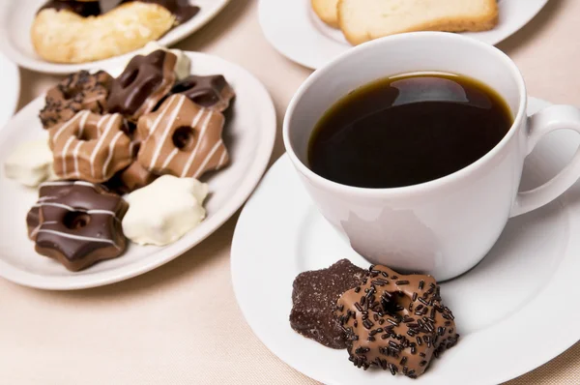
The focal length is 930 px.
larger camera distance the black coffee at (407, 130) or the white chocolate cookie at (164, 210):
The white chocolate cookie.
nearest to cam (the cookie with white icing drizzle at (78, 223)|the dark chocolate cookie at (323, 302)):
The dark chocolate cookie.
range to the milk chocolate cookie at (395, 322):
306 mm.
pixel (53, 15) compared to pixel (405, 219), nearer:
Pixel (405, 219).
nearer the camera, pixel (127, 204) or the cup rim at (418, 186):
The cup rim at (418, 186).
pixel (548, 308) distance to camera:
301 mm.
